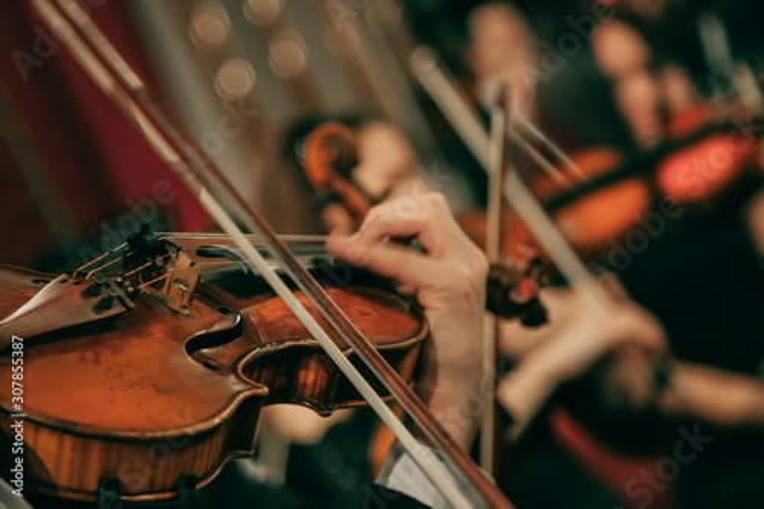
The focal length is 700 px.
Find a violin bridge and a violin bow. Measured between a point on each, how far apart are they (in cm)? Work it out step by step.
Violin bridge: pixel (181, 282), depth ≈ 43.3 cm
Violin bow: pixel (492, 256), depth ≈ 67.9 cm
Offset across the image ≈ 23.2 cm
Depth offset = 67.9 − 43.3 = 24.6 cm
Straight-line distance = √(offset across the image² + depth offset²) = √(23.2² + 24.6²) = 33.8 cm
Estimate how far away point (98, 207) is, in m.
0.687
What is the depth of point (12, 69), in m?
0.622
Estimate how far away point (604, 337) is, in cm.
83.6
